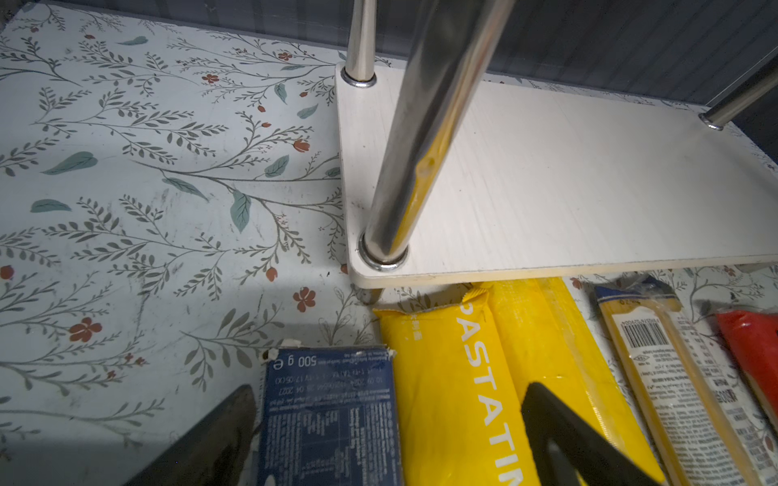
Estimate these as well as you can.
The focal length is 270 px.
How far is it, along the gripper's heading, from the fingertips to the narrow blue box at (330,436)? 1.9 cm.
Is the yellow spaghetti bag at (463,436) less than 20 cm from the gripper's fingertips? Yes.
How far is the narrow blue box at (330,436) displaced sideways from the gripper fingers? 2.9 cm left.
